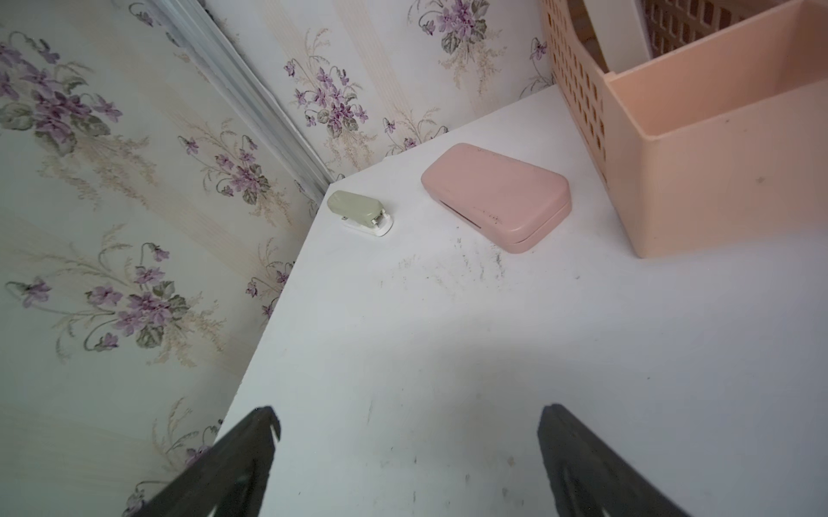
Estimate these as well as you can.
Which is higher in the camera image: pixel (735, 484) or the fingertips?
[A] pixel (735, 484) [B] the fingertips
B
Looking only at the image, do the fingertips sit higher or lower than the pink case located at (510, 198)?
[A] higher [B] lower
B
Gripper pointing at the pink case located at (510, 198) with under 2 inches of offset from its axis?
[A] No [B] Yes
A
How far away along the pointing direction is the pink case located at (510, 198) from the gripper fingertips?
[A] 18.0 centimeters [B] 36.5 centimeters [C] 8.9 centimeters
A
